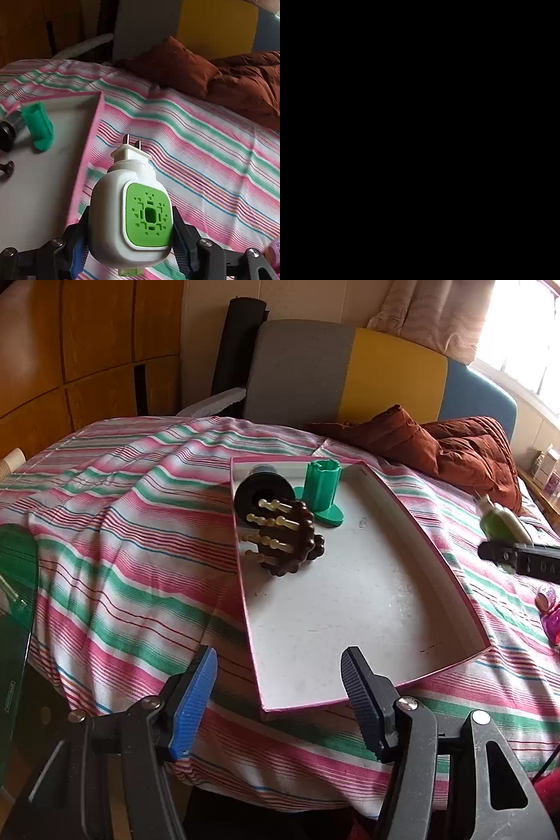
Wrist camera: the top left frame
The Euclidean distance from the brown quilt at (x=245, y=85) to the pink-rimmed white tray at (x=82, y=165) measures 34.4 cm.
The point at (x=235, y=138) appears at a camera distance of 27.4 cm.
The picture puts the brown quilt at (x=245, y=85) at a depth of 29.7 cm.
